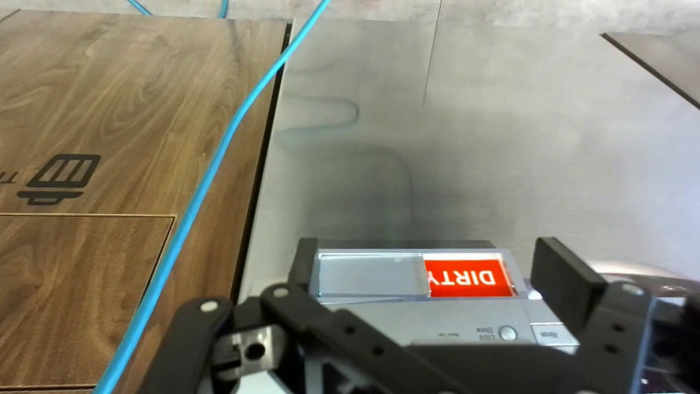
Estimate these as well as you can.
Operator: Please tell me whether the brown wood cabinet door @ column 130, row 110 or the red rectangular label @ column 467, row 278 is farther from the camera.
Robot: The brown wood cabinet door, it's more distant.
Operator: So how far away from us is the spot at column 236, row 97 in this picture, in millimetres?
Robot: Its depth is about 529 millimetres.
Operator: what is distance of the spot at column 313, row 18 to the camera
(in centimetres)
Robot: 50.2 centimetres, roughly.
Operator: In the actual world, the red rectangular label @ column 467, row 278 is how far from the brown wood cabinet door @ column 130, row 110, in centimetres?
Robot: It's about 43.8 centimetres.
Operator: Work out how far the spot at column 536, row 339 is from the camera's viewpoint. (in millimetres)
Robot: About 265 millimetres from the camera.
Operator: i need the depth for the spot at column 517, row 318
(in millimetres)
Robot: That's 276 millimetres.
